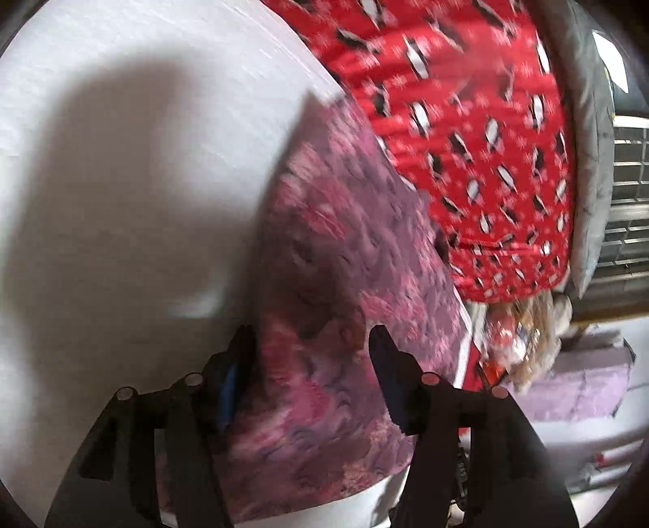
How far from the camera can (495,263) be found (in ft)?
1.404

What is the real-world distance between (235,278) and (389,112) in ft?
0.913

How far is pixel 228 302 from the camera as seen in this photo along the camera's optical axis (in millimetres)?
114

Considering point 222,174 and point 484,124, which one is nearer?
point 222,174

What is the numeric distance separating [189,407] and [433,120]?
347mm

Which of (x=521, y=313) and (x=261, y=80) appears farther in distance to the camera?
(x=521, y=313)

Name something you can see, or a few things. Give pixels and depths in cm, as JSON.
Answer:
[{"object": "red blanket", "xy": [467, 122], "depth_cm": 22.8}, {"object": "white cover", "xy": [122, 183], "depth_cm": 7.8}, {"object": "garment", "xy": [345, 264], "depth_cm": 13.8}]

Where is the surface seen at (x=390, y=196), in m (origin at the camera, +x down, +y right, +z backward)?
(-0.056, 0.060, -0.191)

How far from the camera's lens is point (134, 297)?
0.081m

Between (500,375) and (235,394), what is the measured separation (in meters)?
0.931

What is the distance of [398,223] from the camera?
0.194 metres

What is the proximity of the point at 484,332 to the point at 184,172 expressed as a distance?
0.983 meters

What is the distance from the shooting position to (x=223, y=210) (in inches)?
4.54

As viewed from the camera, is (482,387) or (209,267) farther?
(482,387)

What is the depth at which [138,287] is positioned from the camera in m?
0.083

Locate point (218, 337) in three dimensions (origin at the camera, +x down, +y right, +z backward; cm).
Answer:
(3.4, -4.7, -10.8)

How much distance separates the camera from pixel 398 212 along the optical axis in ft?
0.645

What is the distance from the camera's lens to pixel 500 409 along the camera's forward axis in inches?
2.10
